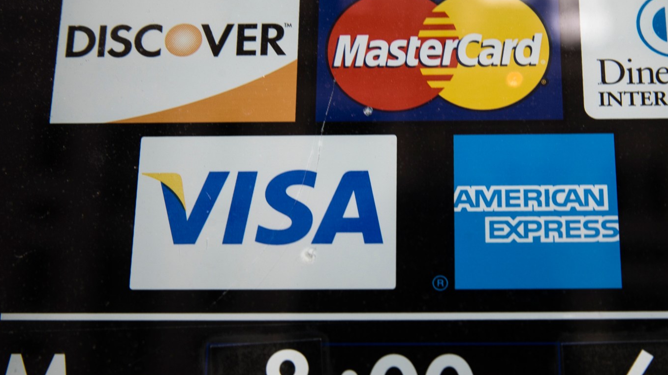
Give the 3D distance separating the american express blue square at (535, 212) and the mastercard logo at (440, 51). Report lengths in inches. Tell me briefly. The distance is about 1.6 in.
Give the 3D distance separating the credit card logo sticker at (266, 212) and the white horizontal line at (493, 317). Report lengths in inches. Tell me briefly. The distance is about 2.0 in.
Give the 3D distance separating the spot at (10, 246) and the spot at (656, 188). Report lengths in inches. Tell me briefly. The distance is about 5.3 in.
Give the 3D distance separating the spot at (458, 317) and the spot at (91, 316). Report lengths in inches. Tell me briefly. The distance is about 2.9 in.
